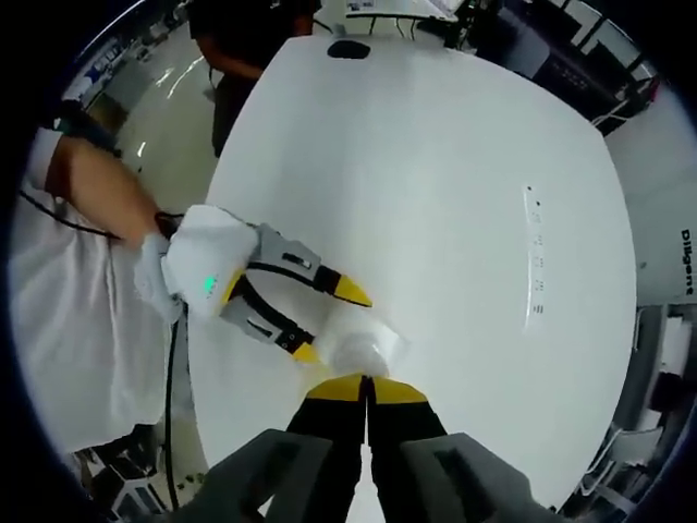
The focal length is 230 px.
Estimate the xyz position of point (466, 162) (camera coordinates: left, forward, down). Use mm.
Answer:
(-198, 356, -191)

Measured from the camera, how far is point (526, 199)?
0.355 meters

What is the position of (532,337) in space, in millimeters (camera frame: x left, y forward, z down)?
(-320, 320, 129)

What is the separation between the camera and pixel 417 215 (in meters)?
0.337

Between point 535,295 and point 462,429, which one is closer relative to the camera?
point 462,429

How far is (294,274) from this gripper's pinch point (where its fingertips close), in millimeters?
111

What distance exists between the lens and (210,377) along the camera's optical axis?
287 mm

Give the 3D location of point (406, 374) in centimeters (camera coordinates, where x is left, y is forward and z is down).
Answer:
(-7.1, 30.5, 15.7)

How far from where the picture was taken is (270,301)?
1.016 ft

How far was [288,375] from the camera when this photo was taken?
297 mm

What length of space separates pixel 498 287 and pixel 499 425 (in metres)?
0.271

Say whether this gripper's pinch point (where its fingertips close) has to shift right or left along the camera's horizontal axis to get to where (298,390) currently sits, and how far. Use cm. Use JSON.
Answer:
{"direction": "left", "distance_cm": 9.8}

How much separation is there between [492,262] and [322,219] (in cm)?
28.1

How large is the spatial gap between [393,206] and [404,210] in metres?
0.018

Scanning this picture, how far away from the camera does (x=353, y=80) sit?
1.230 ft

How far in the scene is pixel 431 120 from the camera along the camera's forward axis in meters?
0.366

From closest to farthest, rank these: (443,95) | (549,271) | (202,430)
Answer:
1. (202,430)
2. (549,271)
3. (443,95)

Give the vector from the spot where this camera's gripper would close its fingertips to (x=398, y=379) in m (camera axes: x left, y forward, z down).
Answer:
(-0.047, 0.176, 0.109)

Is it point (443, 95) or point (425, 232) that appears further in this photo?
point (443, 95)

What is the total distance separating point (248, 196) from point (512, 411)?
612mm

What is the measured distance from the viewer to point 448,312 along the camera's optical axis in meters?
0.320

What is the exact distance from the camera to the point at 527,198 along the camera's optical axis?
1.167 feet

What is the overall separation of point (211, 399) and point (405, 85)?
718mm

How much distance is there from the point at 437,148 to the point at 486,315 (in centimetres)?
29.9

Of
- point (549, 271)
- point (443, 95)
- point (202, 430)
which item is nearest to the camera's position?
point (202, 430)

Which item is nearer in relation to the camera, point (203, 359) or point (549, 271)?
point (203, 359)

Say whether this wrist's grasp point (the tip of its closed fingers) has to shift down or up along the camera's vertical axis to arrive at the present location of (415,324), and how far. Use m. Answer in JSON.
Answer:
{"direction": "down", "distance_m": 0.027}
